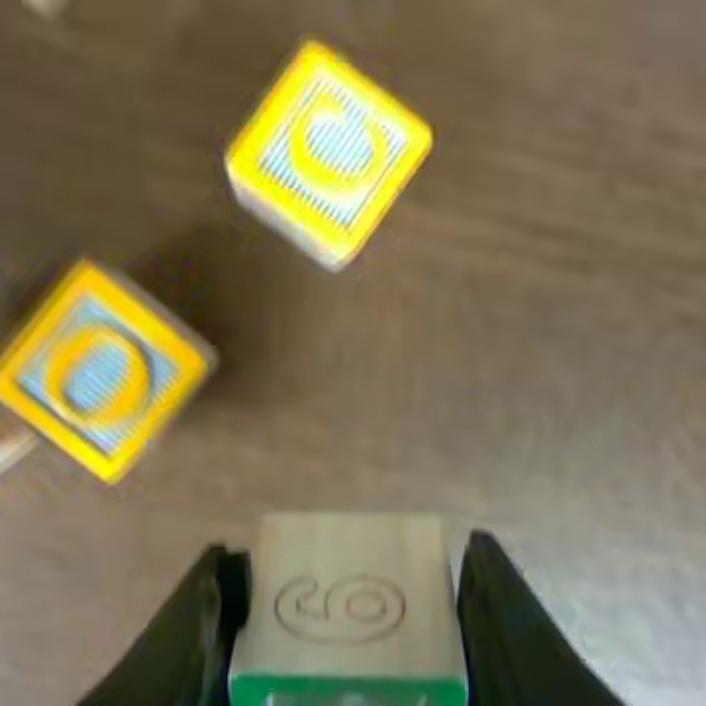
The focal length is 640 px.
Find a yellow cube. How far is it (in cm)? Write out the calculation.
Location: (328, 150)
Edges: (259, 108), (389, 203)
Size in pixels = sqrt((389 - 259)**2 + (203 - 108)**2) = 161 px
Real size ~ 3.0 cm
Depth = focal length * real size / size in pixels = 640 * 3.0 / 161 = 11.9 cm
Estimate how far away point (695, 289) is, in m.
0.16
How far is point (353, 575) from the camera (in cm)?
9.0
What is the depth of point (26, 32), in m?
0.14
